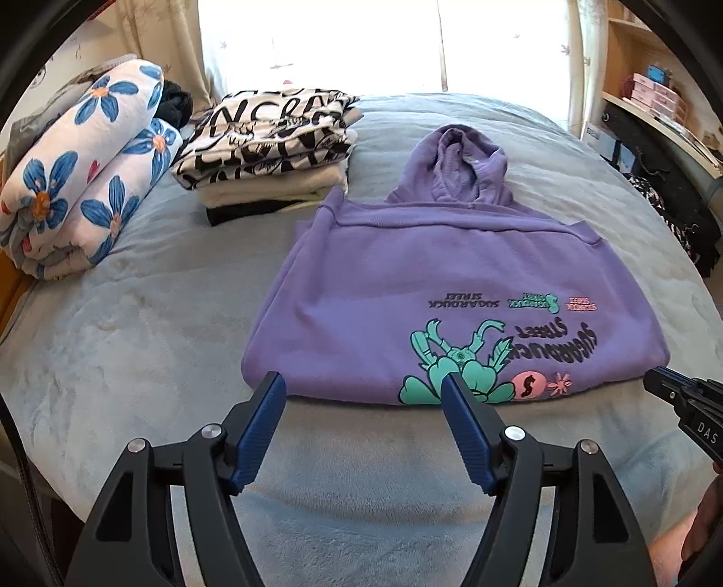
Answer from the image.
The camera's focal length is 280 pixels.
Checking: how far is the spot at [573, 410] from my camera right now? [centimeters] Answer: 19.6 cm.
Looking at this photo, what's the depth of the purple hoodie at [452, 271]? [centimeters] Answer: 27.7 cm.
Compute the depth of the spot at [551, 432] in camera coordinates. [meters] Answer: 0.188 m.
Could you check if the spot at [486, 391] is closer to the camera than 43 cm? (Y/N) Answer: Y.
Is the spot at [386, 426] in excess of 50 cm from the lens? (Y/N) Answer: N.
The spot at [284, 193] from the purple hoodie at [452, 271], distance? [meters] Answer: 0.308 m.
